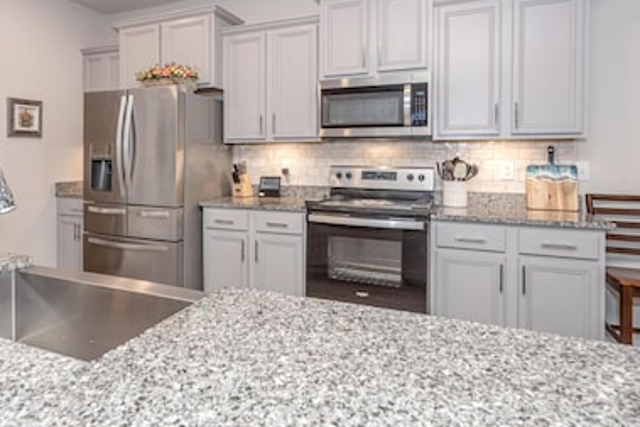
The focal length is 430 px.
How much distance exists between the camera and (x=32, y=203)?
11.0 feet

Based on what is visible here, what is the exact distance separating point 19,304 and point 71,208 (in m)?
2.62

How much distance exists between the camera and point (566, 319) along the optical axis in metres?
2.56

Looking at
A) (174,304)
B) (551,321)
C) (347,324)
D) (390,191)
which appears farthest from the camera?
(390,191)

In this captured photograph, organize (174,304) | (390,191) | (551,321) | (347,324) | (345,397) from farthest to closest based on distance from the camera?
(390,191)
(551,321)
(174,304)
(347,324)
(345,397)

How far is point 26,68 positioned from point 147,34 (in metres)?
1.09

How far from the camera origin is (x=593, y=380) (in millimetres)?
753

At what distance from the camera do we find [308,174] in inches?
139

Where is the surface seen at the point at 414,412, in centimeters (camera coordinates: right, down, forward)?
(11, 25, 62)

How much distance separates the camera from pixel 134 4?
369 centimetres

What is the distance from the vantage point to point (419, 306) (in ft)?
8.80

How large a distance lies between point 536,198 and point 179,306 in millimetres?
2448

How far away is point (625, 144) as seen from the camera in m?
3.00

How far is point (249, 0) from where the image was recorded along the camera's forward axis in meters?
3.50

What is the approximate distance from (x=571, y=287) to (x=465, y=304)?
52cm

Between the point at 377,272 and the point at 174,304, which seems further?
the point at 377,272

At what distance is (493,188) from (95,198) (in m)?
2.89

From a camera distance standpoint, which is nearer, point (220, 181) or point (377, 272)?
point (377, 272)

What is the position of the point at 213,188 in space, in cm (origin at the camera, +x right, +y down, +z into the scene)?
(-85, -21, 329)

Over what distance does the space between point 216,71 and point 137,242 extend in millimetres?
1450

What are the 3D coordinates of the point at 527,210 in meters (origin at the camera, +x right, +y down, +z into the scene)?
(1.23, -0.05, 2.90)

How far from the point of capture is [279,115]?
3223 millimetres
